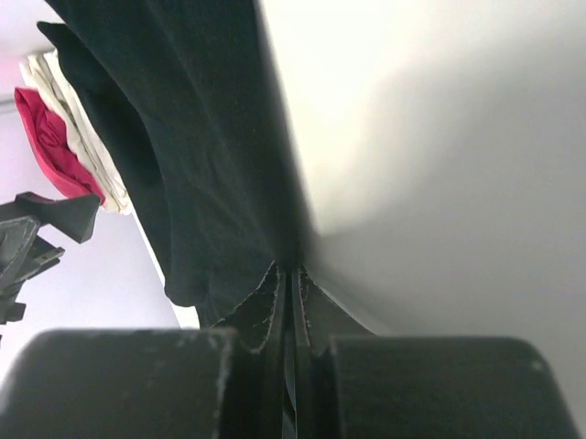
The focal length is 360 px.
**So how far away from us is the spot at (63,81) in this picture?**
48.2 centimetres

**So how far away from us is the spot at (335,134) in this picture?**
9.9 centimetres

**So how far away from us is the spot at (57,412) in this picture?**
3.0 centimetres

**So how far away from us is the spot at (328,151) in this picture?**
10.5 centimetres

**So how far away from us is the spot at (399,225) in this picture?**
9.2 centimetres

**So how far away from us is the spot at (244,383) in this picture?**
4.0 centimetres

